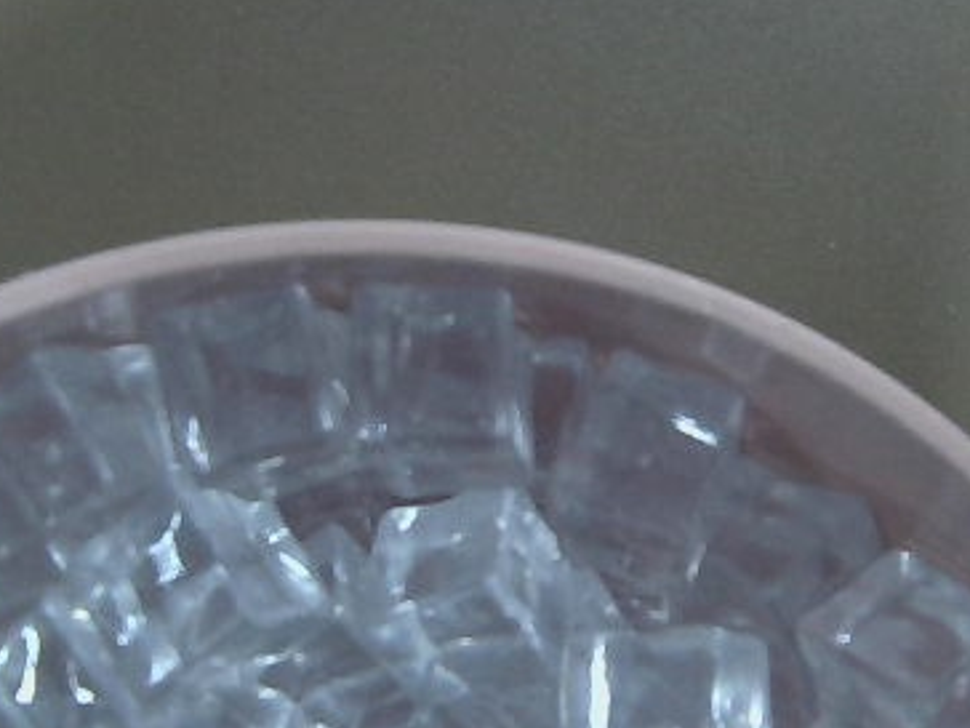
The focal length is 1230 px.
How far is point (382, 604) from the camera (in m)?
0.16
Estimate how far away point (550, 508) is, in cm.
16.4
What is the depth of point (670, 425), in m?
0.16
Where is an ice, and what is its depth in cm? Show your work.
Location: (667, 710)
Edges: (560, 720), (768, 720)
Size in the image = 768 - 560 = 208 px
Actual size ≈ 2.8 cm
Distance = focal length · actual size / size in the image = 1230 · 2.8 / 208 = 16.6 cm
